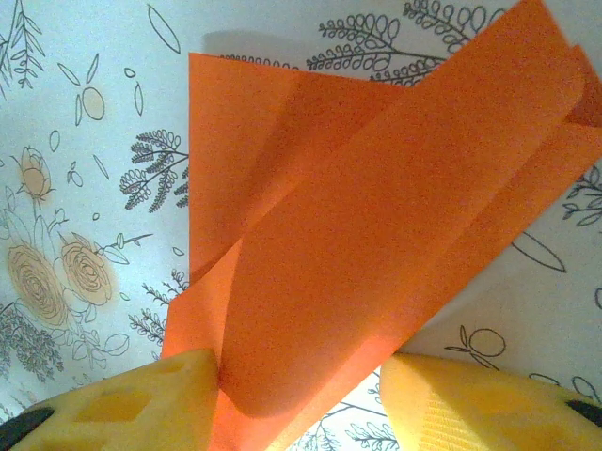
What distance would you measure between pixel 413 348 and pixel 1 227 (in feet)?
0.560

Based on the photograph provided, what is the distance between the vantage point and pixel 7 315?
18.2 centimetres

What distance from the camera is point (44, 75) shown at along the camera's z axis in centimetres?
11.0

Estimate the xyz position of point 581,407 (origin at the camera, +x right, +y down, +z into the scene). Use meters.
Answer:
(0.047, 0.031, 0.061)

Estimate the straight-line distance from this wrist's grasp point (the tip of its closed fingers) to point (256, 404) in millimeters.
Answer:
17

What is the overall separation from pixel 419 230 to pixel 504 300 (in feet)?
0.073

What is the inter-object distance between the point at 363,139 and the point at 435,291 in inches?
1.35

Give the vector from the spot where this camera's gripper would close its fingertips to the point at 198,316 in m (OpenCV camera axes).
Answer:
(-0.031, -0.010, 0.010)

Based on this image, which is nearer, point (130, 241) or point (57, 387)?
point (130, 241)

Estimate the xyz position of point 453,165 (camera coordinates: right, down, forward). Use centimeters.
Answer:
(2.6, -1.0, 6.4)

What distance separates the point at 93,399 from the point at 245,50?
0.075 m

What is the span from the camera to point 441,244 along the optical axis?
0.230 feet

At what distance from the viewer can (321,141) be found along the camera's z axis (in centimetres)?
7.7

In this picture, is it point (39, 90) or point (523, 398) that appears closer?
point (523, 398)

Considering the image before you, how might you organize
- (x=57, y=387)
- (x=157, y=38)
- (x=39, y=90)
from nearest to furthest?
1. (x=157, y=38)
2. (x=39, y=90)
3. (x=57, y=387)

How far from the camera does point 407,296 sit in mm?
76

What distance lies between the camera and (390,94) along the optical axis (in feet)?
0.223

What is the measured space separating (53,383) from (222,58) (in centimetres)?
19.2

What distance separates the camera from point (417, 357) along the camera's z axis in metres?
0.083

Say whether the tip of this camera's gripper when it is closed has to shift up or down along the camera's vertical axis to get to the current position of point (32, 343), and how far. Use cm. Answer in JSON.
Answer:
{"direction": "down", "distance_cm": 2.3}

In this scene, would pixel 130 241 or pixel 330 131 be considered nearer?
pixel 330 131

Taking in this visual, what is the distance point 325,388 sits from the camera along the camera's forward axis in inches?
3.54

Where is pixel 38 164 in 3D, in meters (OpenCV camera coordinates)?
(-0.093, -0.021, 0.127)

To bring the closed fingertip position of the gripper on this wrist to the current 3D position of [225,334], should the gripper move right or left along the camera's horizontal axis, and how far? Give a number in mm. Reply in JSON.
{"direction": "left", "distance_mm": 21}

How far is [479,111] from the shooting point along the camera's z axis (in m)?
0.061

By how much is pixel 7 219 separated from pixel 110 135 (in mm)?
83

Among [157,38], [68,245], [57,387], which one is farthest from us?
[57,387]
